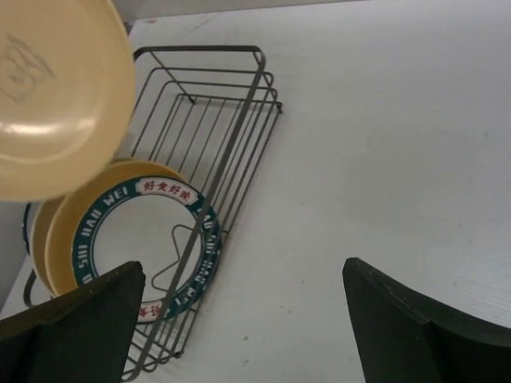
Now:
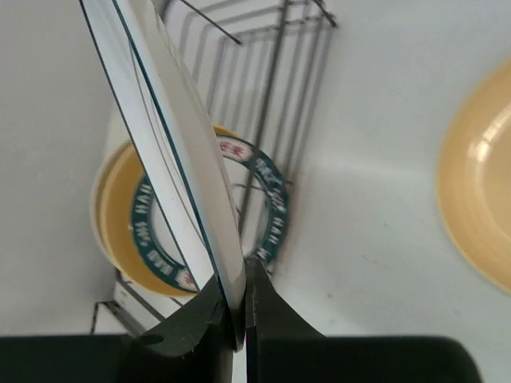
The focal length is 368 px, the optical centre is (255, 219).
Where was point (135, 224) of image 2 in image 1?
[78, 247]
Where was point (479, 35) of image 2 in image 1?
[387, 151]
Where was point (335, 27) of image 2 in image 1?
[281, 113]
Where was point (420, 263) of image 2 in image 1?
[327, 316]
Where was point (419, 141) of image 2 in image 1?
[337, 218]
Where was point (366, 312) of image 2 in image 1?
[277, 354]
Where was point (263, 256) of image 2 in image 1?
[190, 294]
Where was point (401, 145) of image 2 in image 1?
[323, 218]
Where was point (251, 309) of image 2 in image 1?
on the gripper
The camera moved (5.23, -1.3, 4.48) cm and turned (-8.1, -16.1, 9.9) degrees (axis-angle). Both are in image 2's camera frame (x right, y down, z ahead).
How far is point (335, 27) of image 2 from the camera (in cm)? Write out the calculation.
Match in image 1: (281, 113)
Lens distortion: small
Corrected for the turn = (281, 113) rotated by (8.1, 16.1, -9.9) degrees = (368, 33)
Shift in x = 368 - 335 = 33 px
Pixels from centre = 368 - 255 = 113 px
Depth = (focal length * move right - pixels from centre * move ahead) / shift = (368 * 5.23 - 113 * 4.48) / 33 = (1924.64 - 506.24) / 33 = 1418.4 / 33 = 43.0 cm
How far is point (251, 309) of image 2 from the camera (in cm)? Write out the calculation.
Match in image 1: it moves with the camera, so can't triangulate
Depth ~ 9.2 cm
